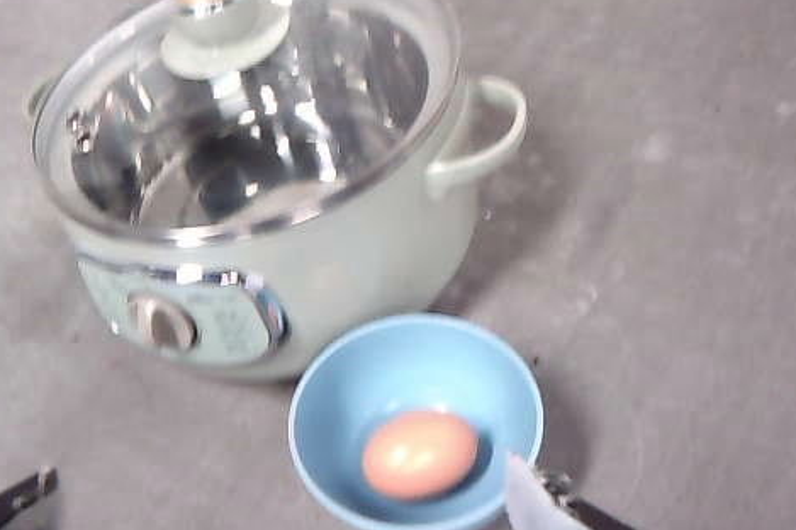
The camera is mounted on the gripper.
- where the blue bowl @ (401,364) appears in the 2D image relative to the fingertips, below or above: Above.
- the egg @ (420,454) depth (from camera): 37.1 centimetres.
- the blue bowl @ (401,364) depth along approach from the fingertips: 26.3 centimetres.
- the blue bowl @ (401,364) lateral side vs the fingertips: Right.
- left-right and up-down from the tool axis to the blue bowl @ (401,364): 6.0 centimetres to the right, 8.8 centimetres down.
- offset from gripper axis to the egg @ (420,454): 6.3 centimetres to the right, 11.3 centimetres down.
